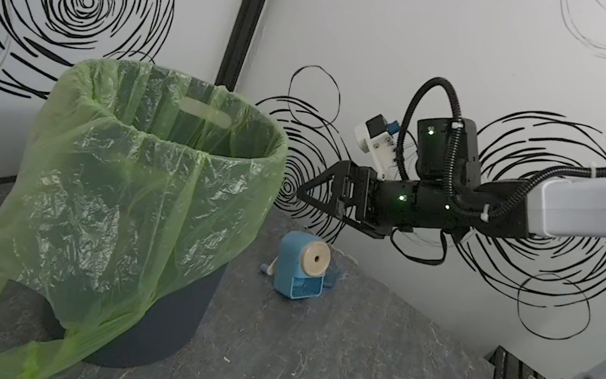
Q: What depth would a depth sensor at the camera report for the point at x=91, y=378?
A: 45.4 cm
Q: Who is nearer to the camera, the point at x=149, y=332 or the point at x=315, y=315?
A: the point at x=149, y=332
Q: I need to know: is the point at x=400, y=198 over 98 cm from the camera? True or false?
A: false
Q: Ranking the point at x=236, y=376 and the point at x=109, y=288 by distance from the camera, which comes out farther?
A: the point at x=236, y=376
Q: what depth is the point at x=268, y=247 at
A: 73.9 cm
